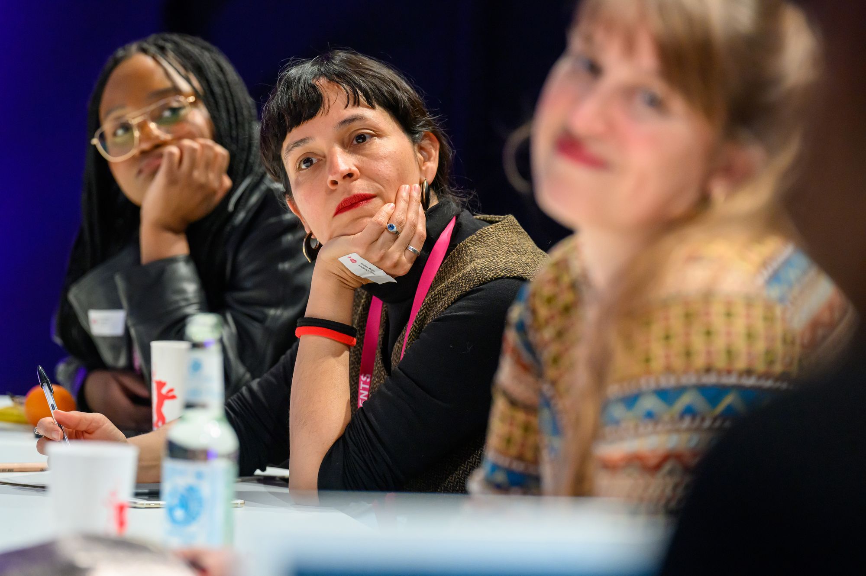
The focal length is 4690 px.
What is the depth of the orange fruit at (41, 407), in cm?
467.2
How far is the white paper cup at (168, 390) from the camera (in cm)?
450.2
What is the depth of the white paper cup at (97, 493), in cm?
381.7
